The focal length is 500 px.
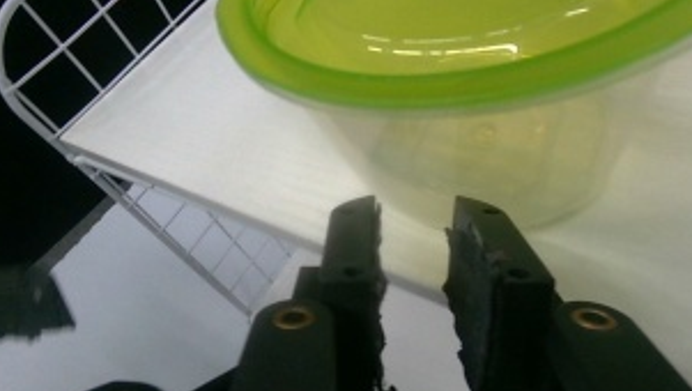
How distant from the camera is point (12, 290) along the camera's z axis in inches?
6.33

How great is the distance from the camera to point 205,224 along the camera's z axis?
1.473 feet

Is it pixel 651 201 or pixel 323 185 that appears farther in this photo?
pixel 323 185

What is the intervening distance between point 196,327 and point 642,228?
13.23 inches

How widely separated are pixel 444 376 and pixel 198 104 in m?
0.208

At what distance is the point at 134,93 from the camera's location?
22.5 centimetres

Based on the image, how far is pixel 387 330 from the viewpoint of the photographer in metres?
0.326

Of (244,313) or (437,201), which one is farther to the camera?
(244,313)

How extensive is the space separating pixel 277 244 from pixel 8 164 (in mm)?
466

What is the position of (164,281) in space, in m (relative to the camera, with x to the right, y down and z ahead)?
(-0.152, 0.073, 0.422)

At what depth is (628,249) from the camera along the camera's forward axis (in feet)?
0.396

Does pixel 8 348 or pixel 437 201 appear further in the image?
pixel 8 348

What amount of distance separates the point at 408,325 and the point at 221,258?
0.173 metres

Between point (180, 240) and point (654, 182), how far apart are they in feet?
1.292

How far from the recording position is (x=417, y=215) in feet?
0.457

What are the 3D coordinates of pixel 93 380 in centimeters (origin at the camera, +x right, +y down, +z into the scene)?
(-19.4, 14.2, 38.3)

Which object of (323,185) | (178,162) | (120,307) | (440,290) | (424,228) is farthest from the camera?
(120,307)

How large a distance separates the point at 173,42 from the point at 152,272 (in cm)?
25.2

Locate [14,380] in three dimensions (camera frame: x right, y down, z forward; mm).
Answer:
(-268, 151, 406)

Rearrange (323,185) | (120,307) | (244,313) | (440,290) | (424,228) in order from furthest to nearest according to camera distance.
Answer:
(120,307) → (244,313) → (323,185) → (424,228) → (440,290)

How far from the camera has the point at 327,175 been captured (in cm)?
15.9

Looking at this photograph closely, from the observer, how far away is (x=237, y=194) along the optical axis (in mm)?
165

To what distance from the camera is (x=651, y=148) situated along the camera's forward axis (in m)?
0.136
